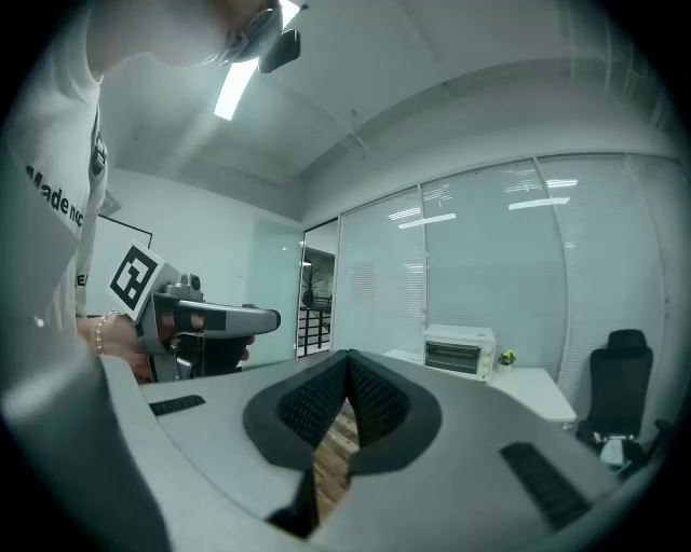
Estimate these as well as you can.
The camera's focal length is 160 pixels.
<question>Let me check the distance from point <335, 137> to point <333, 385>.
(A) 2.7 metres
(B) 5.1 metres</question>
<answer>(A) 2.7 metres</answer>
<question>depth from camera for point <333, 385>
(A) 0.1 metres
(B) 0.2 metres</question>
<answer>(A) 0.1 metres</answer>
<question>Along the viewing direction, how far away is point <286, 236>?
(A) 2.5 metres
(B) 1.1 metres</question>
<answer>(A) 2.5 metres</answer>
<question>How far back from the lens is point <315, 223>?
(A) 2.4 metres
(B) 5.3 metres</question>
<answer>(A) 2.4 metres</answer>
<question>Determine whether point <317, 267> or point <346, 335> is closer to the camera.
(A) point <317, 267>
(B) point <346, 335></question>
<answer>(B) point <346, 335></answer>
